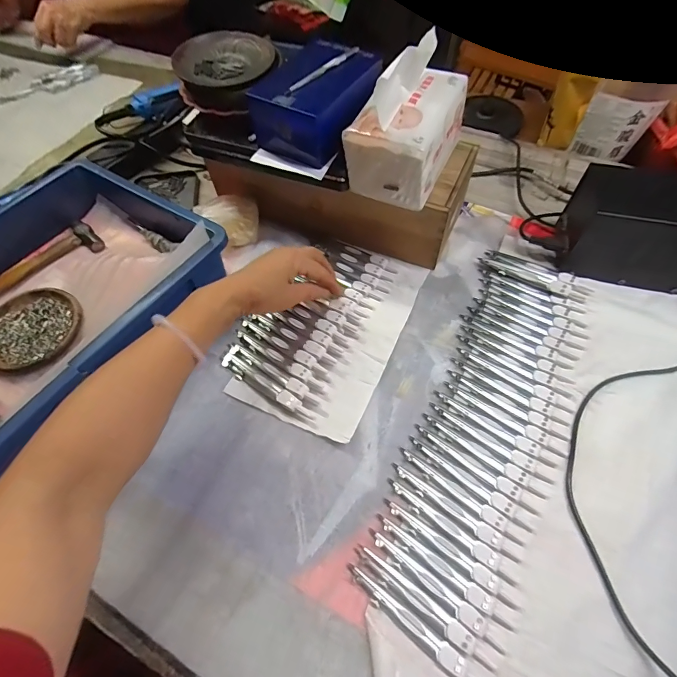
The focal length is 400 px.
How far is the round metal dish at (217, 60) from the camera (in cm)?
47.5
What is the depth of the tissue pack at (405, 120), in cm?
42.6
